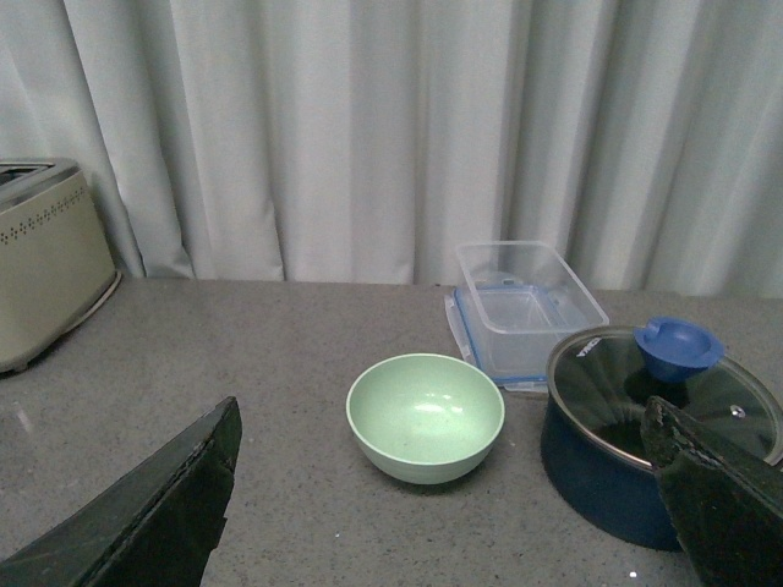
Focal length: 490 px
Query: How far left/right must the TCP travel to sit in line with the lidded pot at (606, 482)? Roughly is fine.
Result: It's 14 cm to the right.
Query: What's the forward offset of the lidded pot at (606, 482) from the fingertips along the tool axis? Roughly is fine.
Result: Looks like 16 cm.
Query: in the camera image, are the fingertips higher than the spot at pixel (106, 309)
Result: No.
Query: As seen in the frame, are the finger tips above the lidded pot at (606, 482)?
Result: Yes.
